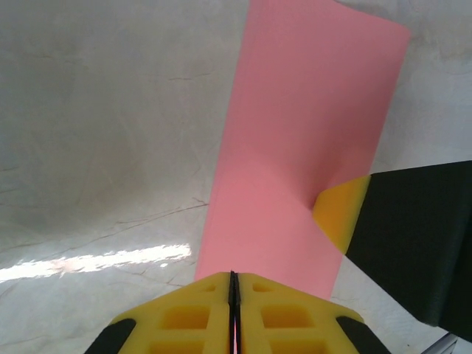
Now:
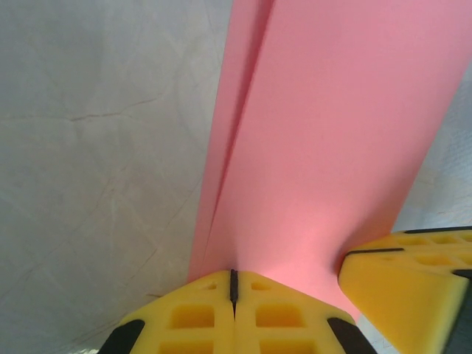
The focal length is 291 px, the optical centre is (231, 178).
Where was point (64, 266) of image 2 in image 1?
[153, 164]
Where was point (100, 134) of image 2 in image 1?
[181, 89]
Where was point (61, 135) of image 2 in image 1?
[163, 86]
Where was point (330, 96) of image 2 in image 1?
[309, 84]
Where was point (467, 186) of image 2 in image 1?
hidden
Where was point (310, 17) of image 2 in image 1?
[296, 34]
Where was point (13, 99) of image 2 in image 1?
[146, 65]
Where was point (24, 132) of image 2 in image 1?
[148, 82]
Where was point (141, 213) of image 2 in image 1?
[196, 140]
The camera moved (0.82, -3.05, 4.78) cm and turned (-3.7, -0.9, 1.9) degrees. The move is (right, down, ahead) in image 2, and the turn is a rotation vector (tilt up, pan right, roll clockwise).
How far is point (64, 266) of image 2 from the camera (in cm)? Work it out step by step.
Match in image 1: (153, 164)
Lens distortion: small
Without the rotation = (153, 164) rotated by (3.7, 0.9, -1.9) degrees = (157, 148)
Disparity in y = 148 - 266 = -118 px
Pixels from centre = 148 - 178 = -30 px
Depth = (focal length * move down - pixels from centre * move ahead) / disparity = (291 * (-3.05) - (-30) * 4.78) / (-118) = (-887.55 - (-143.4)) / (-118) = -744.15 / (-118) = 6.3 cm
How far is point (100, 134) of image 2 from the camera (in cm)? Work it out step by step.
Match in image 1: (181, 89)
Lens distortion: small
Without the rotation = (181, 89) rotated by (3.7, 0.9, -1.9) degrees = (181, 70)
Disparity in x = 181 - 100 = 81 px
Pixels from centre = 181 - 231 = -50 px
Depth = (focal length * move right - pixels from centre * move ahead) / disparity = (291 * 0.82 - (-50) * 4.78) / 81 = (238.62 - (-239)) / 81 = 477.62 / 81 = 5.9 cm
